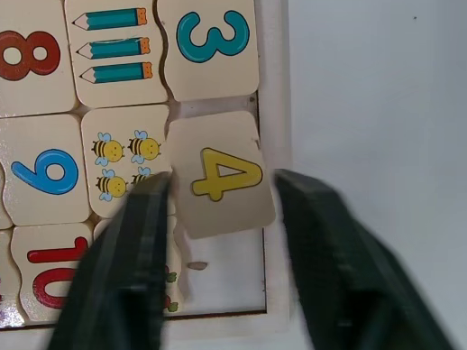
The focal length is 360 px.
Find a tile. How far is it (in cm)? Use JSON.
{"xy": [114, 35], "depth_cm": 10.4}
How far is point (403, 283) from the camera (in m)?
0.062
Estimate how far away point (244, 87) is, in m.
0.108
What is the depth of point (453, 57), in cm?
10.9
